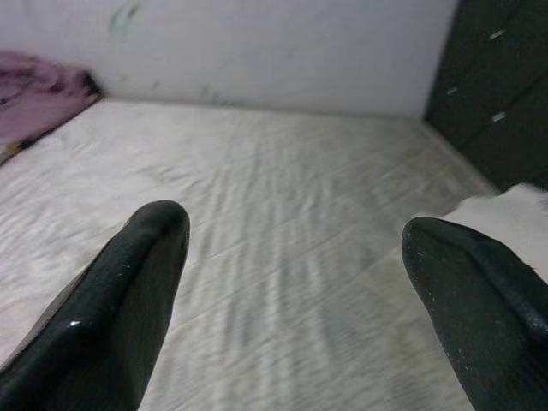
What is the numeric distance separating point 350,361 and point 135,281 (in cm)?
48.0

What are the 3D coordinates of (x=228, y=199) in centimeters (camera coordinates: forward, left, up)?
(79.5, 10.8, 1.1)

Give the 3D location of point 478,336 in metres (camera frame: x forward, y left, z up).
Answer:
(0.071, -0.042, -0.027)

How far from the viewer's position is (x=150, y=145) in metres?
1.004

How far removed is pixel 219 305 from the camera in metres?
0.546

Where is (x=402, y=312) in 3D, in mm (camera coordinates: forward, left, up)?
(560, -207, -176)

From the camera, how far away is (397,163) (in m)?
1.001

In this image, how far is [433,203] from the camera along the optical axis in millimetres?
841

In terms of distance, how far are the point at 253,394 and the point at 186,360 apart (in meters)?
0.102

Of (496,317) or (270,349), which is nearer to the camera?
(496,317)

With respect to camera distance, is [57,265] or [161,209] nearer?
[161,209]

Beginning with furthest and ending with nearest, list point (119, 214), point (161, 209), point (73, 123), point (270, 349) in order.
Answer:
point (73, 123)
point (119, 214)
point (270, 349)
point (161, 209)

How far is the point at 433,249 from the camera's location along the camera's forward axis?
3.44 inches

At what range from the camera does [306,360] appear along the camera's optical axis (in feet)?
1.566

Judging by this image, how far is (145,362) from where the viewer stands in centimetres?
7.5

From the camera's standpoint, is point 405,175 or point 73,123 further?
point 73,123

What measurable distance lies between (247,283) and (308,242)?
0.532 ft

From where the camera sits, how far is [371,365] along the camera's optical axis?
479 mm

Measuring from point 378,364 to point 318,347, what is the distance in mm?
86

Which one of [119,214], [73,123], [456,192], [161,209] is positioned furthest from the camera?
[73,123]

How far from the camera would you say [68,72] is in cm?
120.5

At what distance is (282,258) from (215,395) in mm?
268

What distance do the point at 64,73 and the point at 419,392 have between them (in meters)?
1.383
